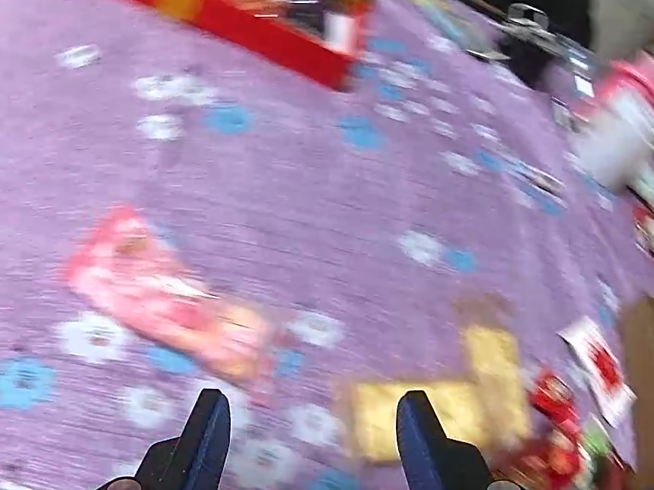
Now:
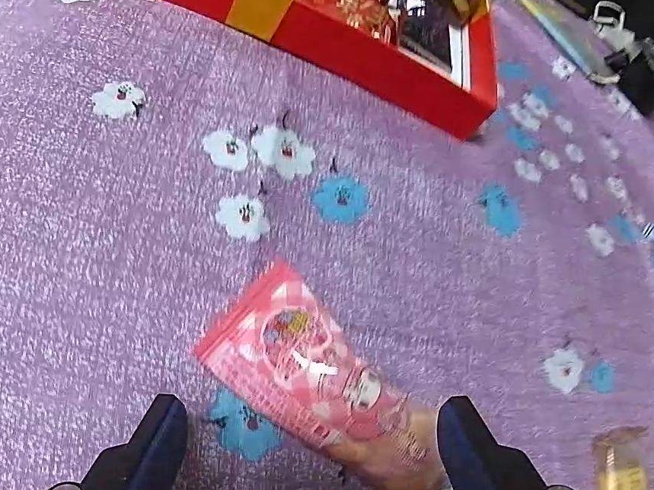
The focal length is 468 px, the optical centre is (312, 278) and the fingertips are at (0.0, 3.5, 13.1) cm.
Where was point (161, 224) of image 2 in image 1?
[103, 129]
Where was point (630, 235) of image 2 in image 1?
[497, 166]
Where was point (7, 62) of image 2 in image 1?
[0, 32]
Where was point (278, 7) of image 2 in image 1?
out of view
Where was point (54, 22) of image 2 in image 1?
[31, 8]
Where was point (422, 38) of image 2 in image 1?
[311, 19]
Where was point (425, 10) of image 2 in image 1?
out of view
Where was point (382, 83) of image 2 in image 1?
[270, 49]
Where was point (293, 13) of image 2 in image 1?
[204, 2]
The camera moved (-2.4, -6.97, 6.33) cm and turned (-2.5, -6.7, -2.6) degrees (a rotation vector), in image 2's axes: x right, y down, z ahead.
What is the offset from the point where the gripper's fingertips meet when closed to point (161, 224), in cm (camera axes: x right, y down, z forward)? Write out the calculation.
In image 1: (103, 129)
Lens distortion: too large to triangulate
Estimated depth ≈ 15.2 cm
Right of the camera ≈ -5.1 cm
Down from the camera ≈ -1.8 cm
Offset = (right, down, depth) - fingertips = (-5.1, -1.8, 15.2) - (0.0, 3.5, 13.1) = (-5.1, -5.3, 2.1) cm
Would the fingertips close on that exact spot? no
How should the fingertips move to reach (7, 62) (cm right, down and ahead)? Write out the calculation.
In image 1: (0, 32)
Lens distortion: too large to triangulate
Estimated depth ≈ 14.7 cm
Right of the camera ≈ -12.5 cm
Down from the camera ≈ -8.9 cm
Offset = (right, down, depth) - fingertips = (-12.5, -8.9, 14.7) - (0.0, 3.5, 13.1) = (-12.5, -12.4, 1.6) cm
Would the fingertips close on that exact spot? no
